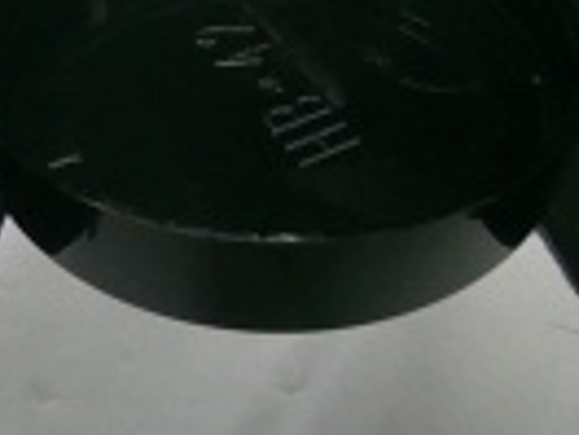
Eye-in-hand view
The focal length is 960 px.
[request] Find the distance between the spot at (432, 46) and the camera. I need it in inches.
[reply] Roughly 4.3 in from the viewpoint.
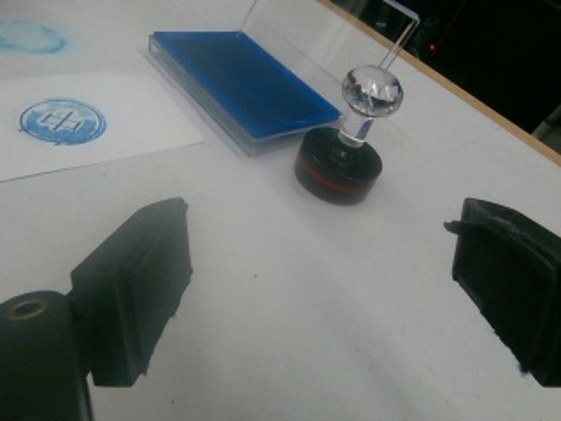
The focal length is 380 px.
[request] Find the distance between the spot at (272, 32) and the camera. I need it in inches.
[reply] Roughly 15.9 in from the viewpoint.
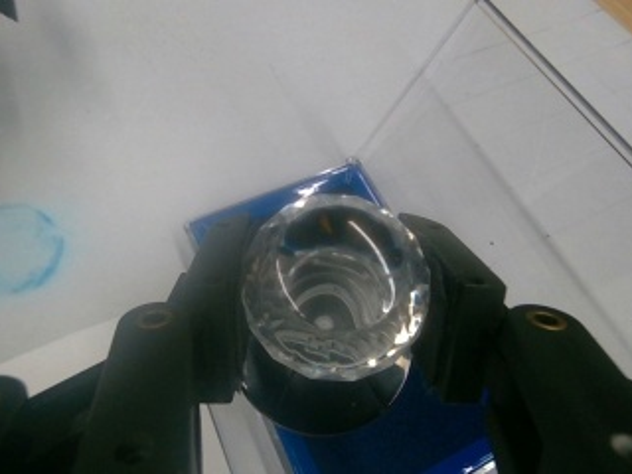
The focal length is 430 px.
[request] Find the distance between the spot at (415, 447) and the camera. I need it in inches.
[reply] Roughly 6.1 in from the viewpoint.
